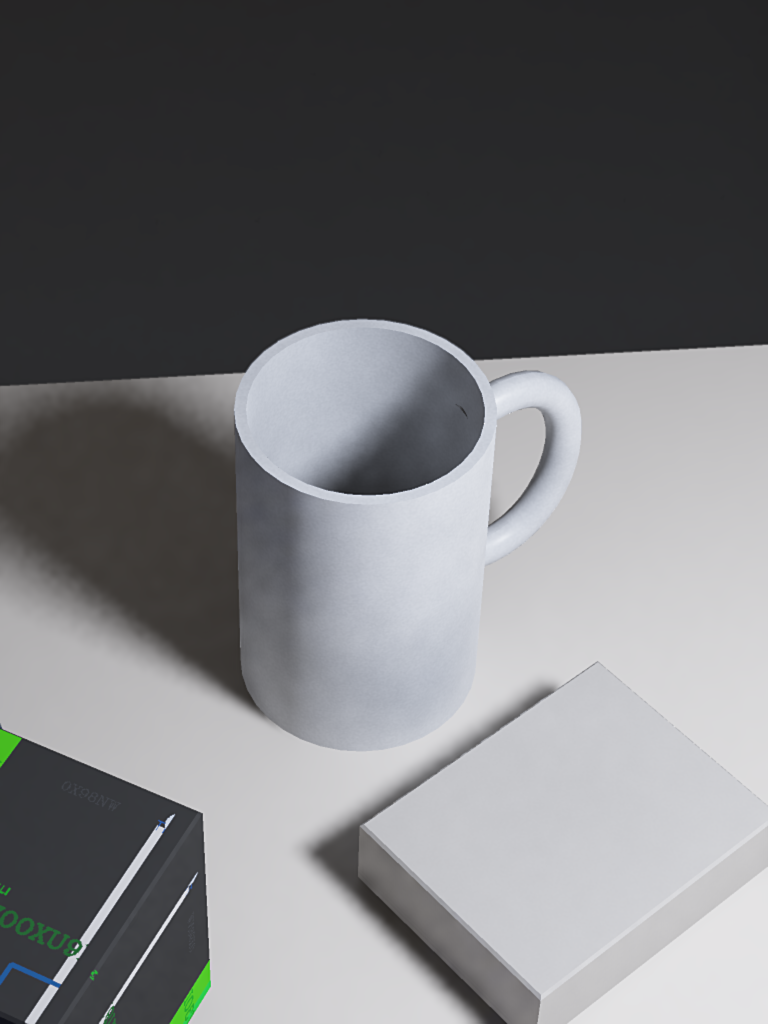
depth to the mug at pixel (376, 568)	24.0 inches
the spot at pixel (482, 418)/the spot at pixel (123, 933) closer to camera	the spot at pixel (123, 933)
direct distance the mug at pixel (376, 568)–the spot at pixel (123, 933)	4.8 inches
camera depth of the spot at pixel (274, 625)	25.1 inches
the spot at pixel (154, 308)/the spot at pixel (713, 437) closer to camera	the spot at pixel (713, 437)
